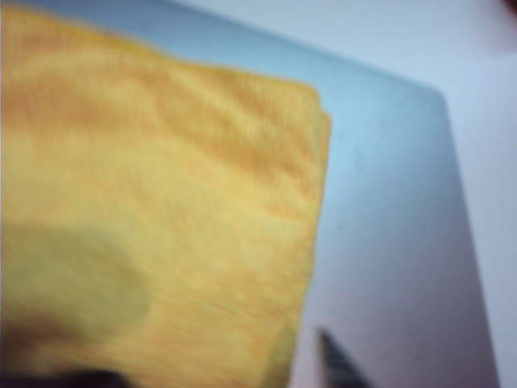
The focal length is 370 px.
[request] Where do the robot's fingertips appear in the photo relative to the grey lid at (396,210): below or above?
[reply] The robot's fingertips appear below the grey lid at (396,210) in the photo.
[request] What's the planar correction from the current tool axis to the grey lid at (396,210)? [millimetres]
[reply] It's 78 mm to the right and 23 mm down in the gripper's frame.
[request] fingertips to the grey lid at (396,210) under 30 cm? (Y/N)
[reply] Y
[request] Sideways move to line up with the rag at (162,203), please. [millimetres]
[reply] My estimate is 27 mm to the left.
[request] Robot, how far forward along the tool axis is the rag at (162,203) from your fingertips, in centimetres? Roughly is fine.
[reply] That'd be 5 cm.
